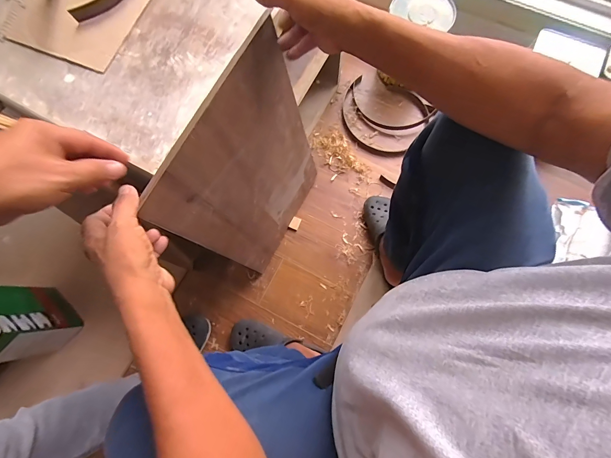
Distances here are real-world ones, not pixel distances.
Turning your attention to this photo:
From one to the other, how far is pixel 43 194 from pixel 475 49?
0.44m

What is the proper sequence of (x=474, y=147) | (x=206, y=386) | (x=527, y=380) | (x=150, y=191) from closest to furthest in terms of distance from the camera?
(x=527, y=380)
(x=206, y=386)
(x=150, y=191)
(x=474, y=147)

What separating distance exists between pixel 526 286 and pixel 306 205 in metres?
0.69

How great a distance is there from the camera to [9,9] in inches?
18.95

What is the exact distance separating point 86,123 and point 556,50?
105.0 cm

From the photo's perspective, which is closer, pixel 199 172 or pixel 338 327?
pixel 199 172

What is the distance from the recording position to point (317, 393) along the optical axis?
431 millimetres

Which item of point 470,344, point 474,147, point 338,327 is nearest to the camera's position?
point 470,344

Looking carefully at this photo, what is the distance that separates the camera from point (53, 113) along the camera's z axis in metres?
0.44

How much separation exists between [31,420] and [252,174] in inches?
19.52

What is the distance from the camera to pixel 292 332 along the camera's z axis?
0.83 meters

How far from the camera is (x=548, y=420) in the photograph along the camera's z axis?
0.17 m

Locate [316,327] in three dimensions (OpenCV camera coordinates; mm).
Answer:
(30, 267, 825)

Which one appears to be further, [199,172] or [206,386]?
[199,172]

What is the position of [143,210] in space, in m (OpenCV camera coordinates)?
(-0.203, -0.023, 0.383)

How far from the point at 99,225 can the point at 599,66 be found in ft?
3.66

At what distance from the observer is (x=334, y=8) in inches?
13.73

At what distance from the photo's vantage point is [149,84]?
447mm

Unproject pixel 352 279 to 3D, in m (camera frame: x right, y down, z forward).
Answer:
(0.130, 0.142, 0.850)

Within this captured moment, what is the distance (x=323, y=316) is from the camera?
82.9 cm

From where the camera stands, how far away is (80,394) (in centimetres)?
54.2

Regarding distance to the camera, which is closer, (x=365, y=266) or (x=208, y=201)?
(x=208, y=201)

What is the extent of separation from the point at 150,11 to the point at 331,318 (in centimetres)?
74.9
